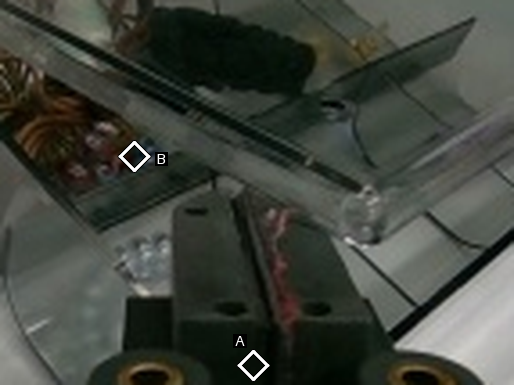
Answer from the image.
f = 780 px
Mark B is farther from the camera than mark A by 0.101m.
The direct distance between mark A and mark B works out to 0.108m.
